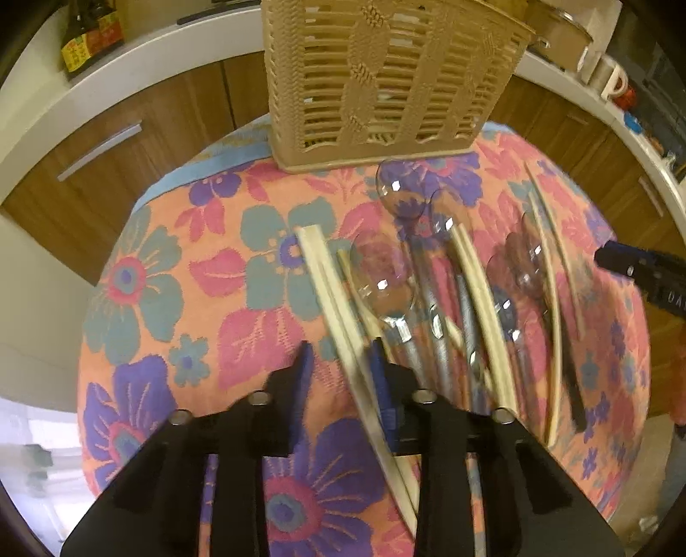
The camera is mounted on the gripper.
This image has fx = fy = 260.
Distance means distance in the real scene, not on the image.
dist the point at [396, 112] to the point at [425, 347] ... 15.2 cm.
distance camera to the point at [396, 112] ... 14.8 cm.
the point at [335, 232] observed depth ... 16.0 cm.
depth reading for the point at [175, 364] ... 11.8 cm.
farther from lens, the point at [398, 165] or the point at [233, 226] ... The point at [398, 165].
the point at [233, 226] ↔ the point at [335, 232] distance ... 6.5 cm.
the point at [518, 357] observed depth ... 13.7 cm.
